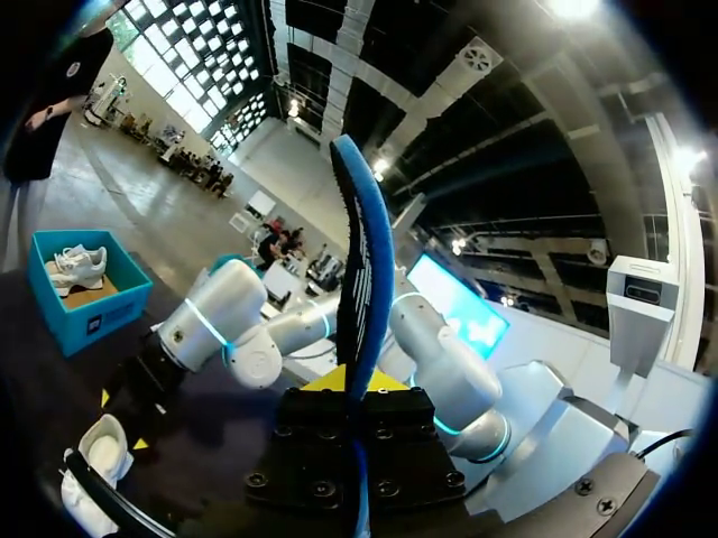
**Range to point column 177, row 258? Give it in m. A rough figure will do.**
2.6

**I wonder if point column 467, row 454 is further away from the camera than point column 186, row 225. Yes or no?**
no

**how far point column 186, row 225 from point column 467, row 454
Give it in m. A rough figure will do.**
5.1

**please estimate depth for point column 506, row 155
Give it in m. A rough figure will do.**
3.9

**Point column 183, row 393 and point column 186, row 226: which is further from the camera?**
point column 186, row 226

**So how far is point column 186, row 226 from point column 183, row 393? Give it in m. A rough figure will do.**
4.5

